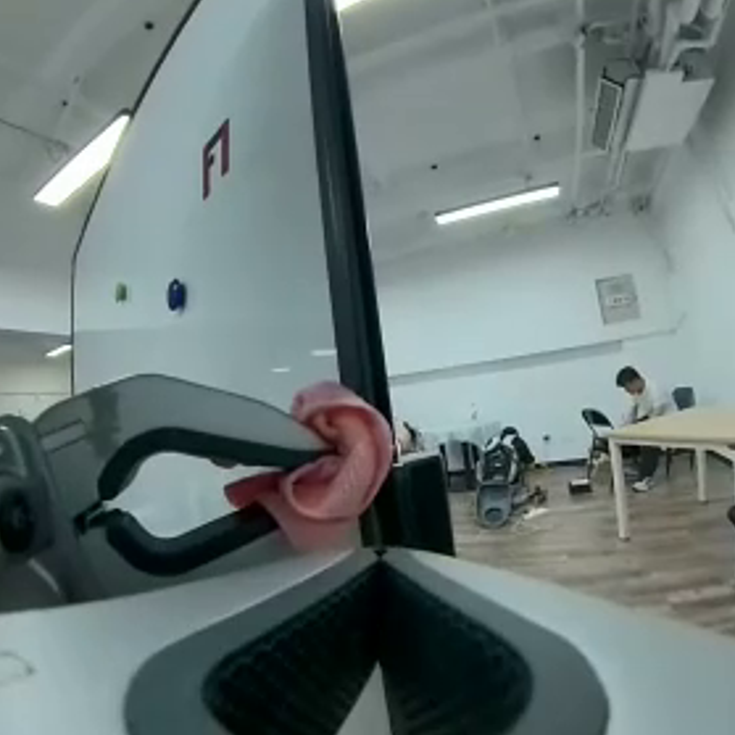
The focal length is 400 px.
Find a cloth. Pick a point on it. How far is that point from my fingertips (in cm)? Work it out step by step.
Where the fingertips would meet: at (359, 540), depth ~ 10.7 cm
Cloth: at (333, 459), depth ~ 14.2 cm
Forward = object depth - fingertip depth = 14.2 - 10.7 = 3.5 cm
Right of the fingertips ~ -1.2 cm
Down from the fingertips ~ -1.4 cm
Total distance = sqrt(forward**2 + right**2 + down**2) = sqrt(3.5**2 + (-1.2)**2 + (-1.4)**2) = 4.0 cm
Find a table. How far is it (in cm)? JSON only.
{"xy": [723, 430], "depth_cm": 171.3}
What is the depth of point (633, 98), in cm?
223.5
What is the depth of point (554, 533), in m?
2.767
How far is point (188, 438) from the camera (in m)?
0.126
